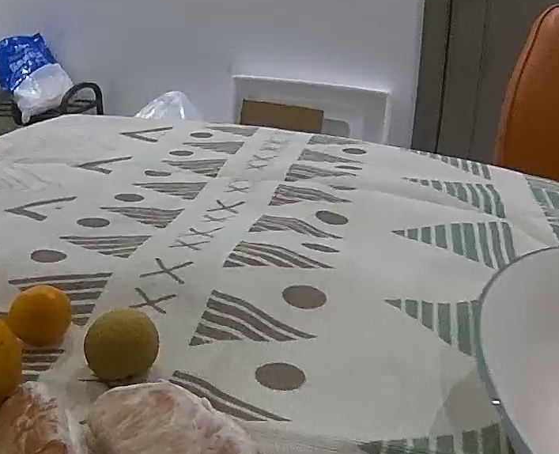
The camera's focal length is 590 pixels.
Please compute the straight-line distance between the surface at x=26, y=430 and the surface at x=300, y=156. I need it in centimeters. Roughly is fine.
32 centimetres

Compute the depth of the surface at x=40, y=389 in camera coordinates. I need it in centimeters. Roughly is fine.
17 centimetres

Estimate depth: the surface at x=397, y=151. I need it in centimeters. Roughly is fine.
47 centimetres

